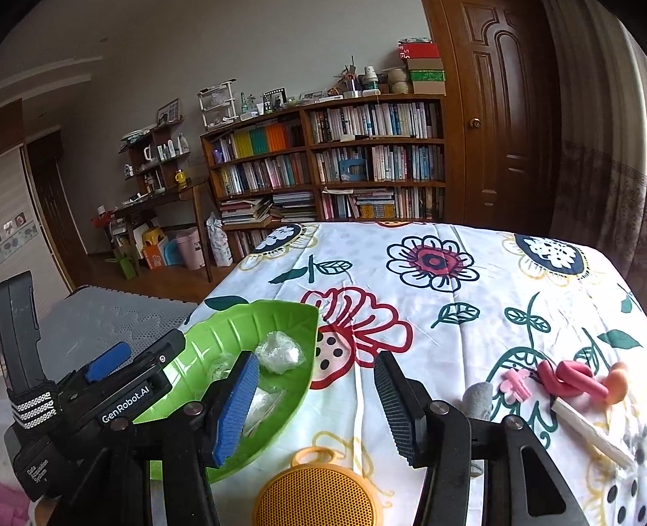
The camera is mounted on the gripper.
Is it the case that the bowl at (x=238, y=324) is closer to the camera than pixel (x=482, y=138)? yes
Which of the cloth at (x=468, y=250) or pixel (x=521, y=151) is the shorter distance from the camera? The cloth at (x=468, y=250), it seems.
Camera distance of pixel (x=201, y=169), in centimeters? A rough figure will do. Maybe 201 cm.
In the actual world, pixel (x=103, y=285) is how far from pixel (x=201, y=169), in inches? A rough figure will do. The distance is about 69 in.
